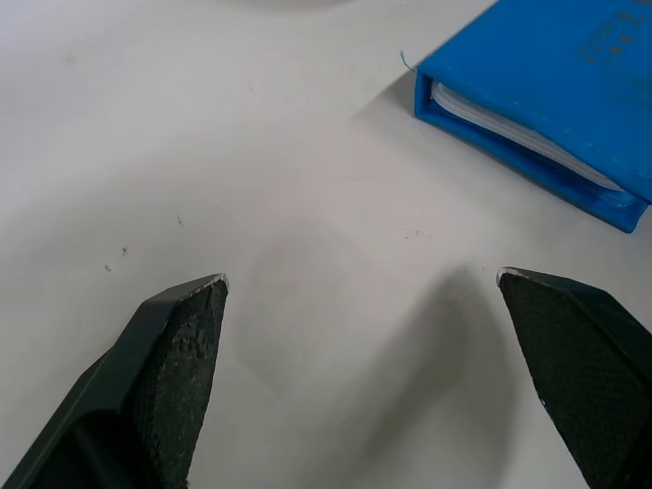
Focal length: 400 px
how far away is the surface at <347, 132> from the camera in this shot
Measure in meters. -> approx. 0.150 meters
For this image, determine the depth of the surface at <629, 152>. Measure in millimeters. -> approx. 110 millimeters
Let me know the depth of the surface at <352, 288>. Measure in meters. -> approx. 0.116 meters
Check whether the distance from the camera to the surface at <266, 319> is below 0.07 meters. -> nope
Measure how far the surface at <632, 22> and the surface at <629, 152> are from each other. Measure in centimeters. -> approx. 6.6 centimeters
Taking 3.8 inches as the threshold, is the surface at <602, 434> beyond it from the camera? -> nope
